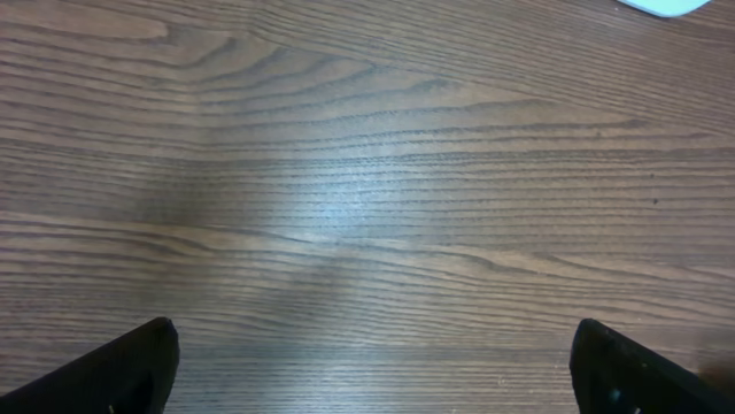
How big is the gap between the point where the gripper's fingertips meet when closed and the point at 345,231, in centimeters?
15.7

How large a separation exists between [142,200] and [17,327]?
0.309 ft

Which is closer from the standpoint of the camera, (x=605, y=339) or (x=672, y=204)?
(x=605, y=339)

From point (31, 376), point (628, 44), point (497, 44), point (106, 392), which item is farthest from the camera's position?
point (628, 44)

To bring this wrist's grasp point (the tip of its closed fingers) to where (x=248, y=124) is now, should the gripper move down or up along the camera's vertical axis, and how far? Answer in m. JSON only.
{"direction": "up", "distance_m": 0.087}

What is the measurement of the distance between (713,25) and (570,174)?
0.681ft

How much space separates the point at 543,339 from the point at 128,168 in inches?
12.27

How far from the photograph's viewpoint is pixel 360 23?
0.839ft

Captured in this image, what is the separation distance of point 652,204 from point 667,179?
0.088 feet

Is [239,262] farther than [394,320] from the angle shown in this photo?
No

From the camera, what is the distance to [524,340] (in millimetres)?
282

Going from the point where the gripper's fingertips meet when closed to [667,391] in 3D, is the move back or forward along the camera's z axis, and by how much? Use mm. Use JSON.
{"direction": "back", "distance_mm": 32}

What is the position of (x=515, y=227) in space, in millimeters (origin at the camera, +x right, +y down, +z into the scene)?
(109, 14, 281)

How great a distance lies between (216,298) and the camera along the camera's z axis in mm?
231

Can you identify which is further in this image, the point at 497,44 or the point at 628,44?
the point at 628,44

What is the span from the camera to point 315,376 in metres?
0.244

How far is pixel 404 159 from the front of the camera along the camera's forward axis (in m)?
0.262

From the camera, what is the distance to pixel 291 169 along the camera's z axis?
9.57 inches

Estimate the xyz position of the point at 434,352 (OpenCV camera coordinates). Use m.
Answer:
(0.045, 0.102, 0.265)

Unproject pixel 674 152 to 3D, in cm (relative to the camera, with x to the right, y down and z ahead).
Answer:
(26.4, -4.8, 32.1)

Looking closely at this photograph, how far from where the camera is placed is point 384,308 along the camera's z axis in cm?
25.6

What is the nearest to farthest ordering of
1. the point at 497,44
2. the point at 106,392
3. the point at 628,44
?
the point at 106,392, the point at 497,44, the point at 628,44

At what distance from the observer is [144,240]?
0.728 feet

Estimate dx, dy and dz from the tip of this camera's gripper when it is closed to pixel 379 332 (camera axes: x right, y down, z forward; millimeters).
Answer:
(7, 51, 160)

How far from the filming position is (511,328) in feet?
0.917

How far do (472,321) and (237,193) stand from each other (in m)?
0.187

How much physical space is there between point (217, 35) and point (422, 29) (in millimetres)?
139
